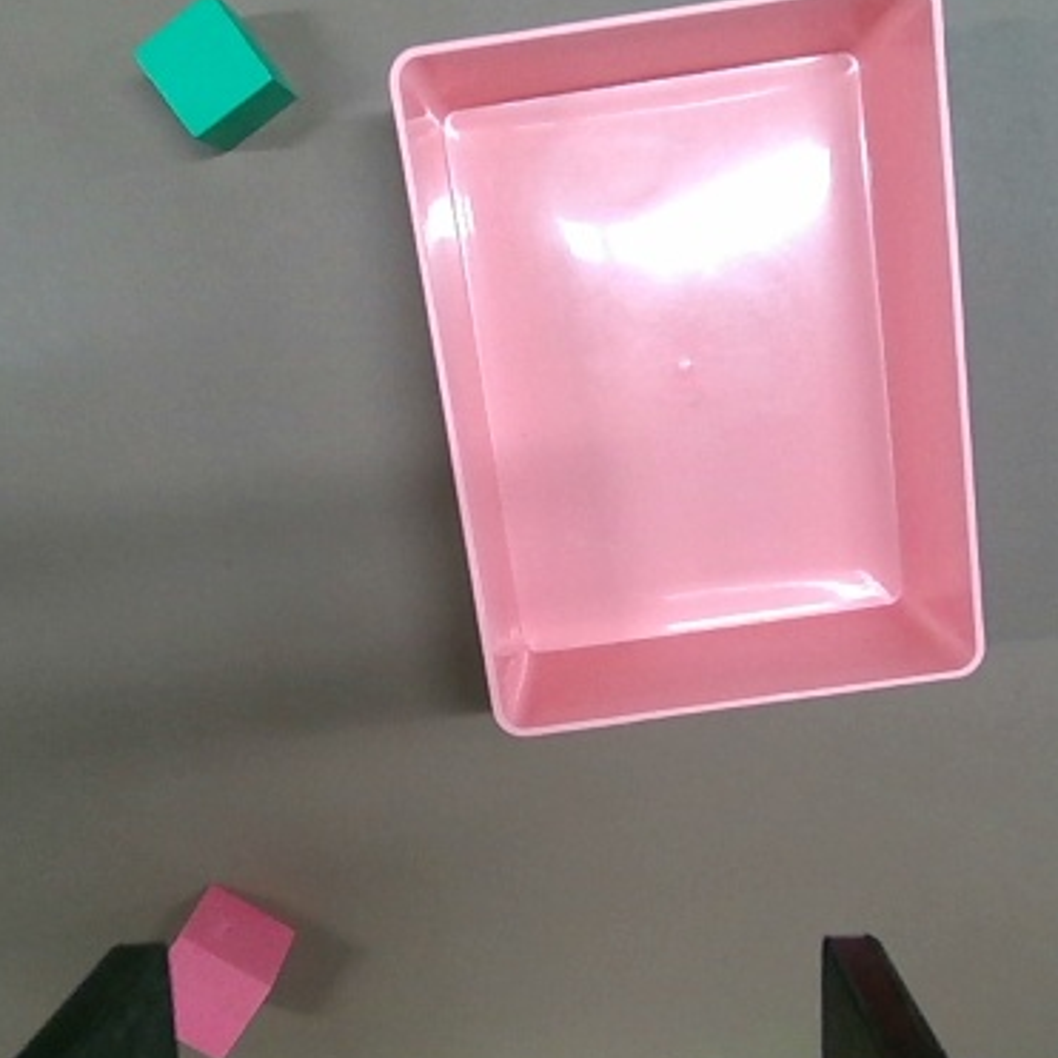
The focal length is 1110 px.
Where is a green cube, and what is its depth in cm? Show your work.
Position in the image: (206, 64)
Opposite edges: (172, 105), (257, 42)
Span in pixels = √((257 − 172)² + (105 − 42)²) = 106 px
True span ≈ 5.1 cm
Distance from the camera = focal length × true span / span in pixels = 1110 × 5.1 / 106 = 53.4 cm
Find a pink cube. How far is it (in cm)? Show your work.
Position in the image: (232, 948)
Opposite edges: (171, 946), (264, 1001)
Span in pixels = √((264 − 171)² + (1001 − 946)²) = 108 px
True span ≈ 6.2 cm
Distance from the camera = focal length × true span / span in pixels = 1110 × 6.2 / 108 = 63.7 cm
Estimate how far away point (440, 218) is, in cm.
54.8
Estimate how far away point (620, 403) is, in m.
0.608
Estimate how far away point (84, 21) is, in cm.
56.4
